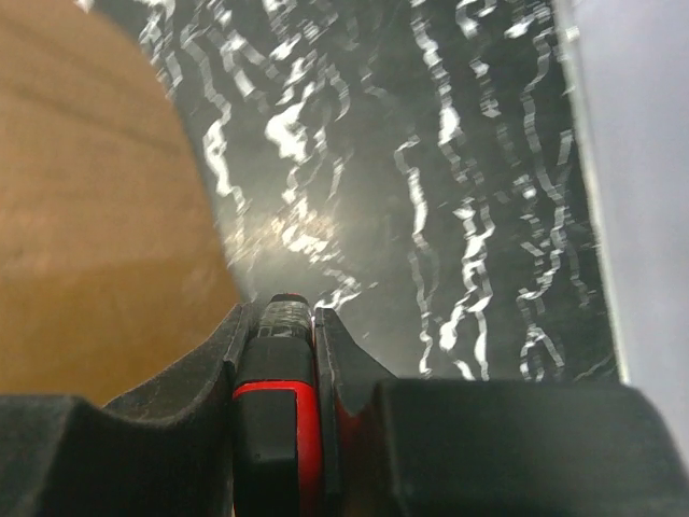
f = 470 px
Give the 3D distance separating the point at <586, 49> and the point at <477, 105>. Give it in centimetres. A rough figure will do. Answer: 11 centimeters
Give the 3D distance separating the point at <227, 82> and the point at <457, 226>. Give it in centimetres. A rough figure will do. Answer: 20 centimeters
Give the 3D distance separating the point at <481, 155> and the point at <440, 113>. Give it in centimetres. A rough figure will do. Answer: 5 centimeters
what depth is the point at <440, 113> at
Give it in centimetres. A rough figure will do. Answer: 37 centimeters
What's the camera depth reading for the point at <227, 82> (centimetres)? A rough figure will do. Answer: 33 centimeters
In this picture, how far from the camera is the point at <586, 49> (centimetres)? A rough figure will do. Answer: 40 centimeters
